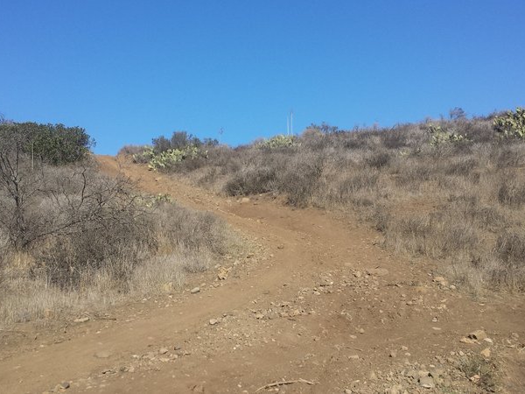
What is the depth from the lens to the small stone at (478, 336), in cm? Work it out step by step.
Edge pixels: (468, 337), (486, 333)
Actual span across the line of sight ≈ 22.9 cm
Span in pixels = √((486 - 468)² + (337 - 333)²) = 18 px
Focal length ≈ 460 px
Depth = focal length × actual span / span in pixels = 460 × 22.9 / 18 = 585.2 cm
